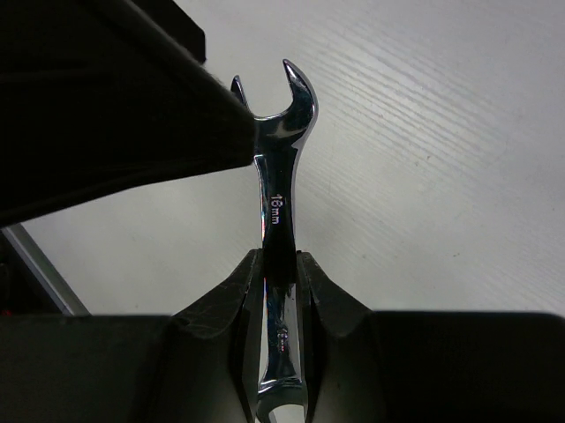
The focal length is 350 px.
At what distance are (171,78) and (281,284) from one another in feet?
0.311

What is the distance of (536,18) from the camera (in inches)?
7.80

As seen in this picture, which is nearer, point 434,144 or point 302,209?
point 434,144

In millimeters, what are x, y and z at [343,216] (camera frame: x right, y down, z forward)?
(43, 4, 230)

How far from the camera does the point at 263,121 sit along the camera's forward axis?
13.0cm

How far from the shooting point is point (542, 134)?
192 mm

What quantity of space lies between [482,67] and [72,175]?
0.228 metres

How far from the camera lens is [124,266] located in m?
0.296

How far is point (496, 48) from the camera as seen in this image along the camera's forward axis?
20.4 centimetres

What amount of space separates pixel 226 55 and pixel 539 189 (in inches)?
9.15

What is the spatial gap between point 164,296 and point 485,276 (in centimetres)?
22.7

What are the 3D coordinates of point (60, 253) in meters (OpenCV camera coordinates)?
(-0.207, 0.041, 0.325)

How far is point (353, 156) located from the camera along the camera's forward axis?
0.231m

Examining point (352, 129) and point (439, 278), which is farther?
point (352, 129)

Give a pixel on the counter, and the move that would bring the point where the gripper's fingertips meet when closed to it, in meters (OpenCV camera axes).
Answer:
[441, 132], offset (0.099, -0.068, 0.063)

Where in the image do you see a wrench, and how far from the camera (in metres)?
(282,167), 0.133 metres

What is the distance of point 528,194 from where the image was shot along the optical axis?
19.2 cm

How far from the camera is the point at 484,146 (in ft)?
0.665

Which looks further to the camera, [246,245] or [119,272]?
[119,272]
